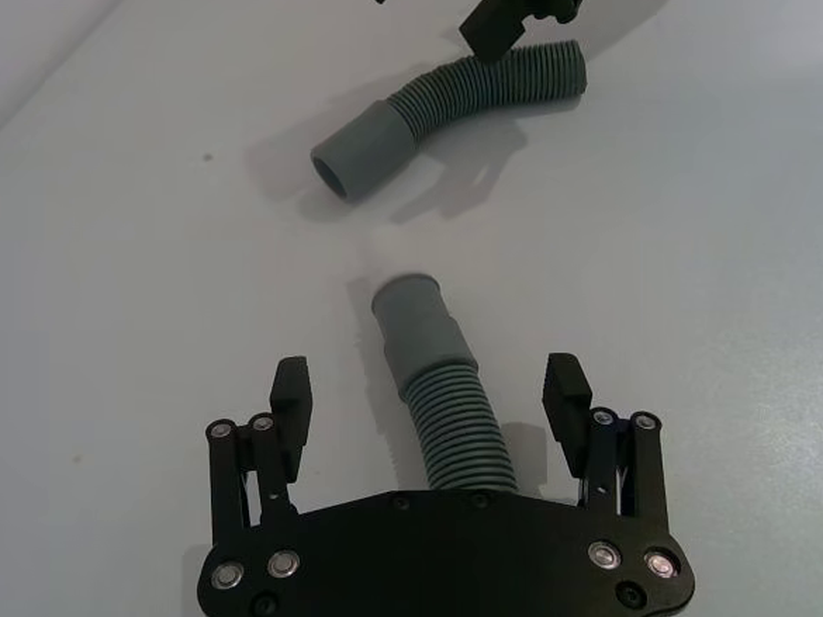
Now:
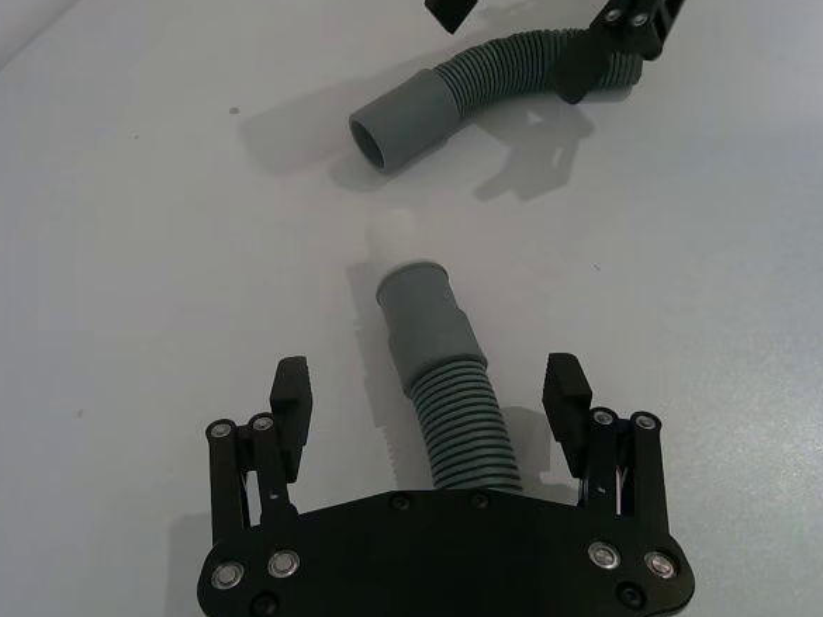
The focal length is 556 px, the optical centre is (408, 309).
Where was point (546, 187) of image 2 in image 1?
[504, 199]
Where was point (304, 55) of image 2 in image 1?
[270, 97]
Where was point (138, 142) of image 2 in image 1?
[120, 196]
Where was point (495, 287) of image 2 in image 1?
[460, 298]
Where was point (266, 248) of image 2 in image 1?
[245, 283]
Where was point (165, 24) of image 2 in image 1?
[137, 81]
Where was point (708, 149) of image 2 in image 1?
[654, 147]
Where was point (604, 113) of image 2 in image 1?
[554, 122]
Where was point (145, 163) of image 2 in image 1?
[127, 215]
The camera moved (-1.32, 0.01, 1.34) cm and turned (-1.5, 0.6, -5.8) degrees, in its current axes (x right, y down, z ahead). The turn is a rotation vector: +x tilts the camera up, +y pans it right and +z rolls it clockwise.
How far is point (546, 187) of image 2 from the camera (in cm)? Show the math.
In image 1: (504, 199)
Lens distortion: small
With the camera's turn undone = (504, 199) rotated by (1.5, -0.6, 5.8) degrees = (510, 194)
Disparity in x = 510 - 546 = -36 px
Pixels from centre = 510 - 408 = 102 px
Depth = (focal length * move right - pixels from centre * move ahead) / disparity = (556 * (-1.32) - 102 * 1.34) / (-36) = (-733.92 - 136.68) / (-36) = -870.6 / (-36) = 24.2 cm
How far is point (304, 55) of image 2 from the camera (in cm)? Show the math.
In image 1: (270, 97)
Lens distortion: small
With the camera's turn undone = (270, 97) rotated by (1.5, -0.6, 5.8) degrees = (285, 66)
Disparity in x = 285 - 304 = -19 px
Pixels from centre = 285 - 408 = -123 px
Depth = (focal length * move right - pixels from centre * move ahead) / disparity = (556 * (-1.32) - (-123) * 1.34) / (-19) = (-733.92 - (-164.82)) / (-19) = -569.1 / (-19) = 30.0 cm
